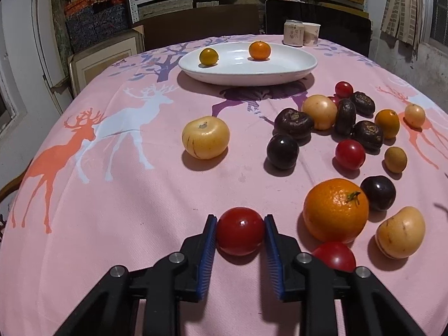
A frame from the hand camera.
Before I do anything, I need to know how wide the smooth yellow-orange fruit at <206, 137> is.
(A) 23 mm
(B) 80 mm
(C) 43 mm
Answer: C
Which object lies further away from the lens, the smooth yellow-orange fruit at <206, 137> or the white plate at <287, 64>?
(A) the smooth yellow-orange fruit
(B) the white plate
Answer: B
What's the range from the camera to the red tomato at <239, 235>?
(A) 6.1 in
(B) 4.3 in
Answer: B
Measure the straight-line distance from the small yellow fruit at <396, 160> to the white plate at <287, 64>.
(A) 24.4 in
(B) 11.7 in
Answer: B
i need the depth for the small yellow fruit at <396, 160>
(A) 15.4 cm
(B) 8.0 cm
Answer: A
